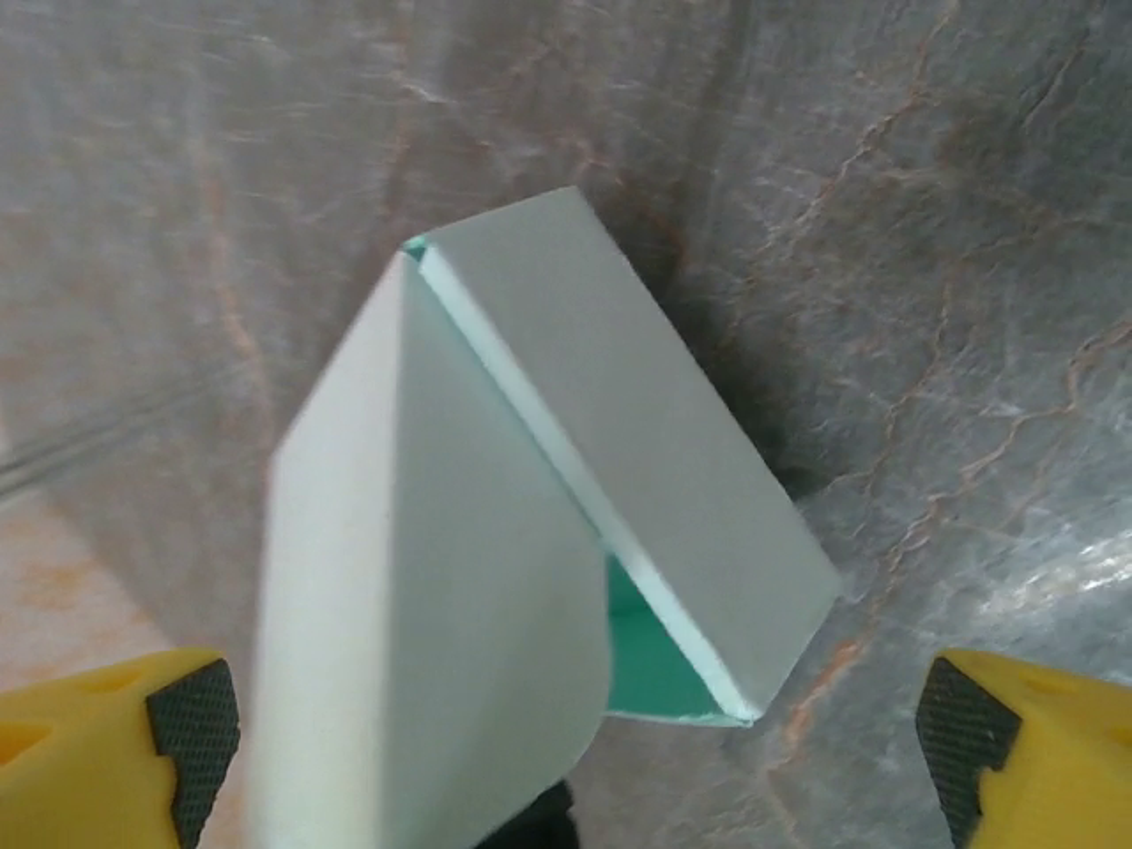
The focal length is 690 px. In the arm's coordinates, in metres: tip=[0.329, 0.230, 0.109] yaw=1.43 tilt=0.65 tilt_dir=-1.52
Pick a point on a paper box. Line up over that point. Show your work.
Paper box: at (584, 443)
Going straight down, the gripper lands at: (819, 401)
Error right in the picture: about -0.022 m
Error up in the picture: about 0.013 m (as if seen from straight overhead; perspective puts the point's pixel below the landing spot)
Picture right, in the arm's axes = (cos(yaw), sin(yaw)) = (cos(1.43), sin(1.43)) = (0.140, 0.990)
Picture up, in the arm's axes = (-sin(yaw), cos(yaw)) = (-0.990, 0.140)
Move = error right * picture right + error up * picture up = -0.022 * (0.140, 0.990) + 0.013 * (-0.990, 0.140) = (-0.016, -0.020) m
Target = tip + move = (0.329, 0.230) + (-0.016, -0.020) = (0.313, 0.210) m
Length of the move = sqrt((-0.016)^2 + (-0.020)^2) = 0.026 m
Lined up before moving (within 0.02 m)? 0.026 >= 0.02, so no
